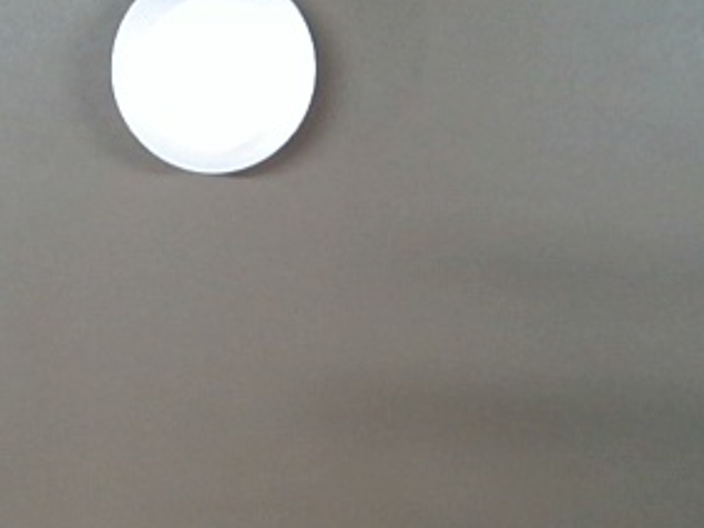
Query: Give me the depth of the pink bowl at column 215, row 68. Use a full sentence.
Result: In camera coordinates, the pink bowl at column 215, row 68 has a depth of 23.8 inches.
Query: Camera distance of the spot at column 660, row 13? Use a full sentence.
Result: The spot at column 660, row 13 sits 24.8 inches from the camera.
Query: Depth of the spot at column 157, row 90 from the viewer? Use a full sentence.
Result: Judging by eye, the spot at column 157, row 90 is 23.6 inches from the camera.
Query: how far the spot at column 660, row 13 from the spot at column 600, row 95
Reply in plain English.
Result: Straight-line distance, the spot at column 660, row 13 to the spot at column 600, row 95: 2.3 inches.
Query: The spot at column 21, row 183 is less than 10 inches from camera, true?
Result: No.
Query: What's the camera depth reading for the spot at column 600, row 95? Use a full sentence.
Result: The spot at column 600, row 95 is at a depth of 25.0 inches.
